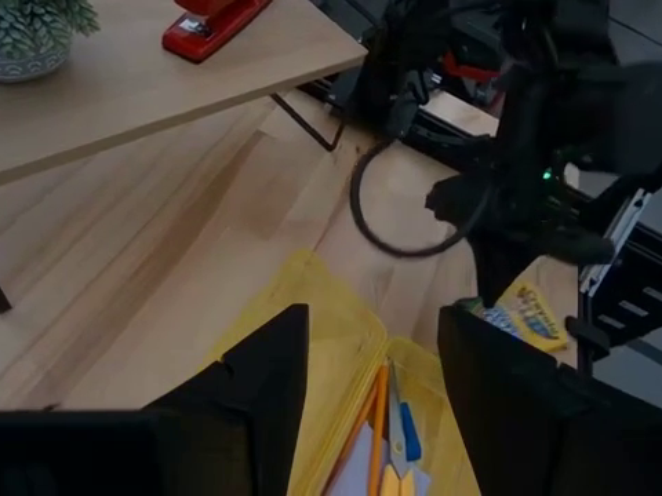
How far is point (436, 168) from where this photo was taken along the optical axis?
0.651 metres

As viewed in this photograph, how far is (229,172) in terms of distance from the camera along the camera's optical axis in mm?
528

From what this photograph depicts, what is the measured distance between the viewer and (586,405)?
0.059 meters

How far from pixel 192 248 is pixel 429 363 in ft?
0.888

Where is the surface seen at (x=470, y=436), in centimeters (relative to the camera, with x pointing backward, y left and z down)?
(-8.6, -2.7, 3.7)

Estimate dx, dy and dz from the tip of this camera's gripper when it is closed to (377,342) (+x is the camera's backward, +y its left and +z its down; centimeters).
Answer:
(-34.7, -3.5, 7.6)

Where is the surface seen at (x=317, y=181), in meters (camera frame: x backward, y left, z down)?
(-0.565, 0.016, -0.084)

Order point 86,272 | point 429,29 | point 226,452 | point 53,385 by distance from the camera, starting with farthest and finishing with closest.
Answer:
1. point 429,29
2. point 86,272
3. point 53,385
4. point 226,452

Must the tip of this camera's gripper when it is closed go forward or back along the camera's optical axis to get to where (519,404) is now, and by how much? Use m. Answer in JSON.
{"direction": "back", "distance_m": 0.042}

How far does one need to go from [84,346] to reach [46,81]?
209 mm

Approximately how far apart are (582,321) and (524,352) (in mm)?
555

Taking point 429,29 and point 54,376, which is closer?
point 54,376

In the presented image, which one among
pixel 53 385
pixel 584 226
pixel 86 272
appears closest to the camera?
pixel 53 385

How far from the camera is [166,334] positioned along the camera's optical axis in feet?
1.309

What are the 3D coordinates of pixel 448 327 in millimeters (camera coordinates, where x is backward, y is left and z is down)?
(-97, -26, 17)

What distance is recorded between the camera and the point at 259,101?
2.034ft

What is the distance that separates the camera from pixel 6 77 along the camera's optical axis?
0.305 metres

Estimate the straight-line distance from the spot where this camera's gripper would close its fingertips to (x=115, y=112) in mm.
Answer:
306

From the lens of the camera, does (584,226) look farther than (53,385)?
Yes

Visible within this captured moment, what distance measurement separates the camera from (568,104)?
0.334 meters

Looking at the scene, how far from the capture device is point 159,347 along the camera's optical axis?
390 millimetres

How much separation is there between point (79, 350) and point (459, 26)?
54.0 centimetres

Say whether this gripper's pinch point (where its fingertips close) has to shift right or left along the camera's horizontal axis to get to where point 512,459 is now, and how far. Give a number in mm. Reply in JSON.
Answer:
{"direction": "right", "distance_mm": 17}

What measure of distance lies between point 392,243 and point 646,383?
5.704ft

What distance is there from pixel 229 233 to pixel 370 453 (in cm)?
25.9

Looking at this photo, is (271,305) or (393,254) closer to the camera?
(271,305)

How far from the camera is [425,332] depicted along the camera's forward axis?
1.582 feet
